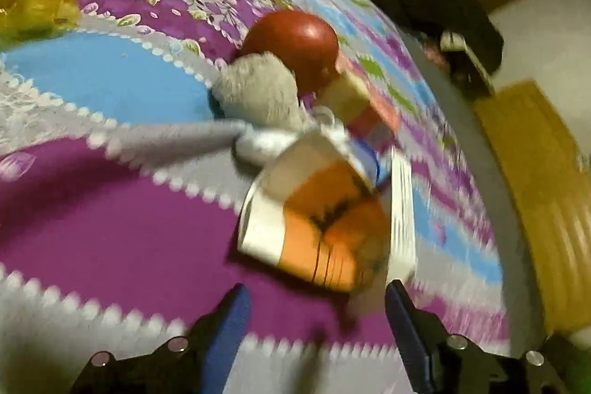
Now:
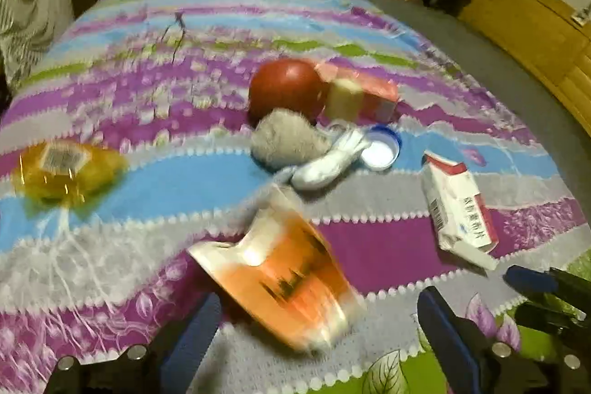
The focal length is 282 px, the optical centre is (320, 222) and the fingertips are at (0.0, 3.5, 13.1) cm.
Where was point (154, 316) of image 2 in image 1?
out of view
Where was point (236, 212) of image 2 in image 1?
[147, 134]
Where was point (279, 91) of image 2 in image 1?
[285, 38]
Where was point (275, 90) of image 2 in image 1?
[282, 36]
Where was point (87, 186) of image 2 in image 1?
[24, 19]
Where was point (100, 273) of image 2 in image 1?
out of view
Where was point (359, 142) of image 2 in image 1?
[341, 143]
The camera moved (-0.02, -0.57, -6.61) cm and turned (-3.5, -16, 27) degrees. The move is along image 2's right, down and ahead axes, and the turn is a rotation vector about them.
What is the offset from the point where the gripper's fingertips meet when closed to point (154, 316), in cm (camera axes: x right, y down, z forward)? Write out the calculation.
In image 1: out of view, so can't triangulate
Estimated depth: about 12.2 cm
Right of the camera: about -8.7 cm
Down from the camera: about 4.9 cm
From the fingertips = (right, down, depth) - fingertips = (-8.7, 4.9, 12.2) - (0.0, 3.5, 13.1) = (-8.7, 1.4, -0.9) cm
Is that point where the fingertips would close? no
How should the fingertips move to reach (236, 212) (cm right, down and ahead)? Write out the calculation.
In image 1: (147, 134)
Lens distortion: too large to triangulate
Estimated depth: about 18.3 cm
Right of the camera: about -5.6 cm
Down from the camera: about -0.6 cm
From the fingertips = (right, down, depth) - fingertips = (-5.6, -0.6, 18.3) - (0.0, 3.5, 13.1) = (-5.6, -4.1, 5.2) cm
Is that point where the fingertips would close? no
